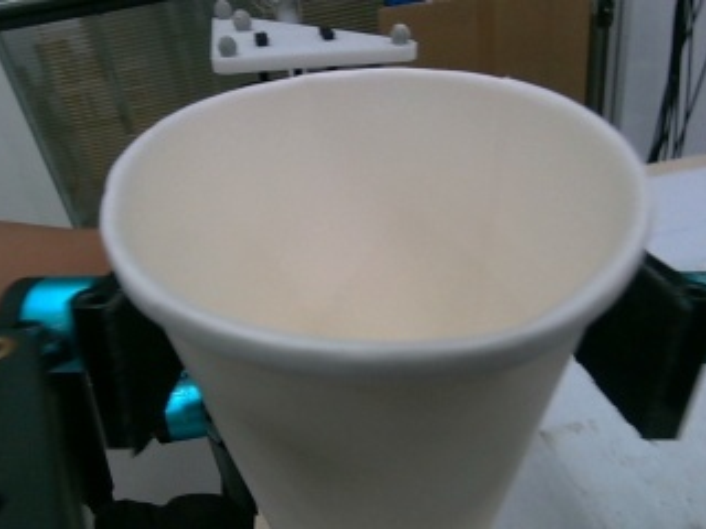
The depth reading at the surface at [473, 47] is 1.80 meters.
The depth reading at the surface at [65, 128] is 1.81 meters.
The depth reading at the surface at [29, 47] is 1.67 meters.
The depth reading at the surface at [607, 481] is 0.23 meters.
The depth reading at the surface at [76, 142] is 1.84 meters.
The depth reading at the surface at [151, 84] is 1.79 meters.
